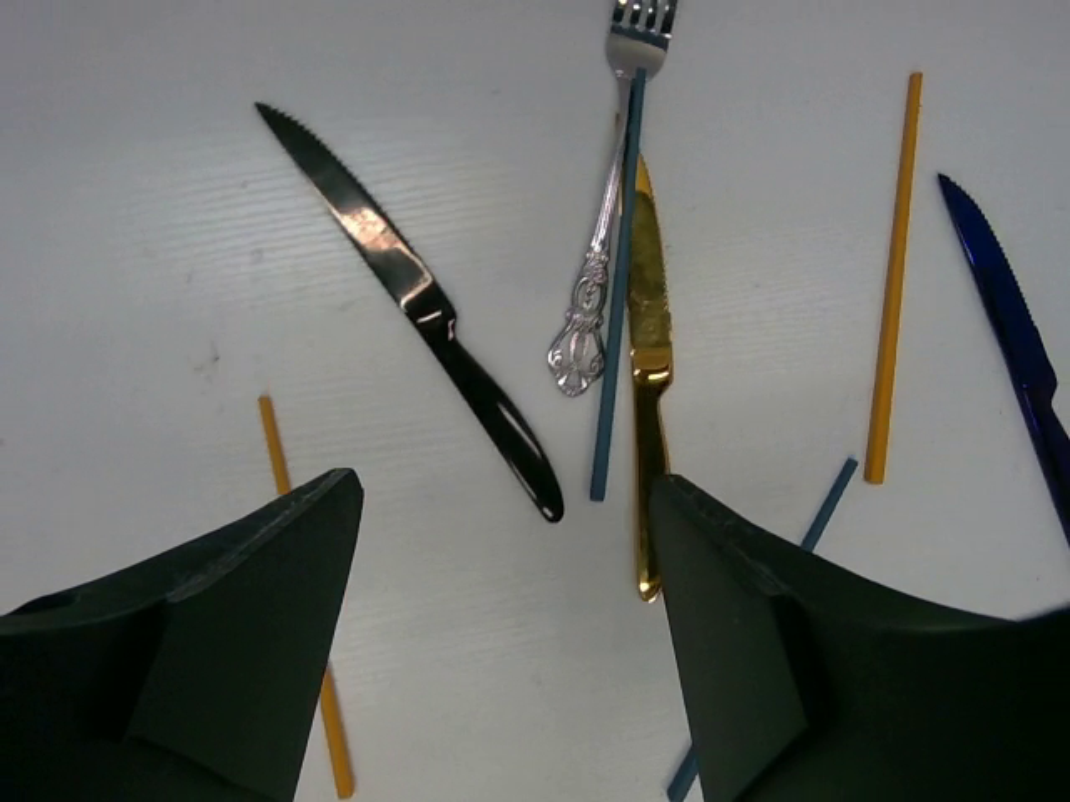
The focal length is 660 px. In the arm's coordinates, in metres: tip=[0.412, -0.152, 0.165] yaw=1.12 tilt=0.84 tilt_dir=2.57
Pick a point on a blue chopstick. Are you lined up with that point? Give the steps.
Blue chopstick: pixel (621, 288)
Going straight down, the gripper lands at: (474, 432)
Gap right in the picture ≈ 0.063 m
Gap up in the picture ≈ 0.064 m
Picture right, in the arm's axes = (cos(yaw), sin(yaw)) = (cos(1.12), sin(1.12)) = (0.436, 0.900)
Picture up, in the arm's axes = (-sin(yaw), cos(yaw)) = (-0.900, 0.436)
Move = gap right · picture right + gap up · picture up = 0.063 · (0.436, 0.900) + 0.064 · (-0.900, 0.436) = (-0.030, 0.085) m
Goal = tip + move = (0.412, -0.152) + (-0.030, 0.085) = (0.382, -0.067) m
Distance to move = √((-0.030)² + 0.085²) = 0.090 m
Lined up (within 0.02 m)? 0.090 ≥ 0.02, so no
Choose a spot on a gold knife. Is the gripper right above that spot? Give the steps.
Gold knife: pixel (647, 350)
Going straight down, the gripper lands at: (474, 432)
Gap right in the picture ≈ 0.077 m
Gap up in the picture ≈ 0.037 m
Picture right, in the arm's axes = (cos(yaw), sin(yaw)) = (cos(1.12), sin(1.12)) = (0.436, 0.900)
Picture up, in the arm's axes = (-sin(yaw), cos(yaw)) = (-0.900, 0.436)
Move = gap right · picture right + gap up · picture up = 0.077 · (0.436, 0.900) + 0.037 · (-0.900, 0.436) = (0.000, 0.085) m
Goal = tip + move = (0.412, -0.152) + (0.000, 0.085) = (0.412, -0.067) m
Distance to move = √(0.000² + 0.085²) = 0.085 m
Lined up (within 0.02 m)? 0.085 ≥ 0.02, so no
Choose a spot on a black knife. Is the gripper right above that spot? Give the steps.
Black knife: pixel (418, 303)
Going straight down, the gripper lands at: (474, 432)
Gap right in the picture ≈ -0.024 m
Gap up in the picture ≈ 0.056 m
Picture right, in the arm's axes = (cos(yaw), sin(yaw)) = (cos(1.12), sin(1.12)) = (0.436, 0.900)
Picture up, in the arm's axes = (-sin(yaw), cos(yaw)) = (-0.900, 0.436)
Move = gap right · picture right + gap up · picture up = -0.024 · (0.436, 0.900) + 0.056 · (-0.900, 0.436) = (-0.061, 0.003) m
Goal = tip + move = (0.412, -0.152) + (-0.061, 0.003) = (0.351, -0.149) m
Distance to move = √((-0.061)² + 0.003²) = 0.061 m
Lined up (within 0.02 m)? 0.061 ≥ 0.02, so no
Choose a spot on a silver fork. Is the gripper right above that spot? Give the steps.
Silver fork: pixel (604, 226)
Going straight down, the gripper lands at: (474, 432)
Gap right in the picture ≈ 0.056 m
Gap up in the picture ≈ 0.091 m
Picture right, in the arm's axes = (cos(yaw), sin(yaw)) = (cos(1.12), sin(1.12)) = (0.436, 0.900)
Picture up, in the arm's axes = (-sin(yaw), cos(yaw)) = (-0.900, 0.436)
Move = gap right · picture right + gap up · picture up = 0.056 · (0.436, 0.900) + 0.091 · (-0.900, 0.436) = (-0.057, 0.090) m
Goal = tip + move = (0.412, -0.152) + (-0.057, 0.090) = (0.355, -0.062) m
Distance to move = √((-0.057)² + 0.090²) = 0.107 m
Lined up (within 0.02 m)? 0.107 ≥ 0.02, so no
